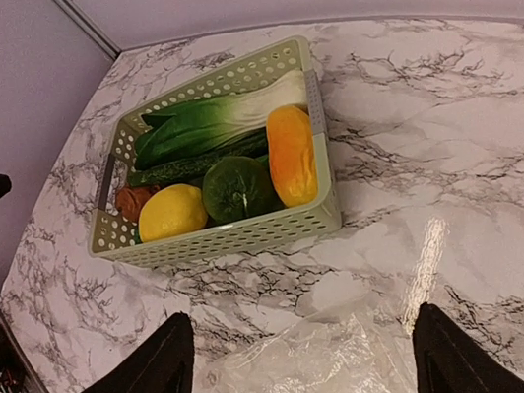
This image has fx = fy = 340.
Which side of the image centre has room free of the lemon, left or right?
A: left
B: right
Answer: B: right
Sideways bump of the lemon with the gripper: leading edge is right or left, camera view?
A: left
B: right
Answer: A: left
